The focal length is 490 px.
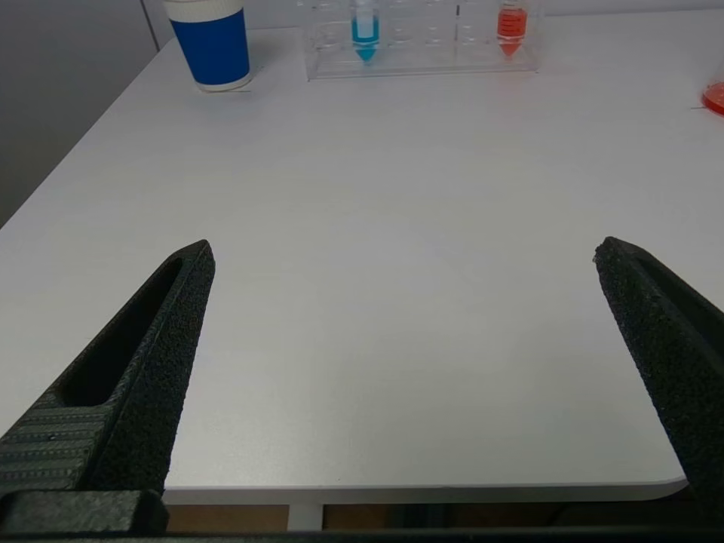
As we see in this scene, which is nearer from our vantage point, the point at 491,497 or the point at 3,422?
the point at 491,497

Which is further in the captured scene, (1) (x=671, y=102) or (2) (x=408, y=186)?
(1) (x=671, y=102)

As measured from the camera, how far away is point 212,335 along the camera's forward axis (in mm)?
274

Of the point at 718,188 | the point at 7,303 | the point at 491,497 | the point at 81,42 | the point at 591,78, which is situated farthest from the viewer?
the point at 81,42

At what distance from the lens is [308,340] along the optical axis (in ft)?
0.874

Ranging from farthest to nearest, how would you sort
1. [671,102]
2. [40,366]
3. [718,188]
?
1. [671,102]
2. [718,188]
3. [40,366]

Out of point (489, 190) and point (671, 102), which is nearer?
point (489, 190)

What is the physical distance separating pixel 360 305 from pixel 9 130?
0.845 m

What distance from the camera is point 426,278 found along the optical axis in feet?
0.960

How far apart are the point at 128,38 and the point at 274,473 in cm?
72.3

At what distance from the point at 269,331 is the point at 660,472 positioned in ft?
0.650

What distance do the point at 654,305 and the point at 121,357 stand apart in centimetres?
10.1

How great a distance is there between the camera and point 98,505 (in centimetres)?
6.0

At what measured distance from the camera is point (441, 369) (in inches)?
9.72

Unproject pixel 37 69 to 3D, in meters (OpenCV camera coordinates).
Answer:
(-0.496, -0.309, 0.746)

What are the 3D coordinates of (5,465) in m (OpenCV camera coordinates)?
(-0.048, 0.026, 0.066)

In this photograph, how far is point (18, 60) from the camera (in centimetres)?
73.6

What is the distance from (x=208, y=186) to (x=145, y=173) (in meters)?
0.061

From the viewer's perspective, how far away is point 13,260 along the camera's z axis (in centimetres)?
33.3

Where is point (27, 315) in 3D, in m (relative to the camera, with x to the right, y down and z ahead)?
(-0.202, 0.027, 0.296)

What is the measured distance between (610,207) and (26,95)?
86.8cm

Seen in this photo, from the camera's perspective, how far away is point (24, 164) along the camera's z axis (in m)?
0.872

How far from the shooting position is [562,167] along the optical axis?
0.366 metres
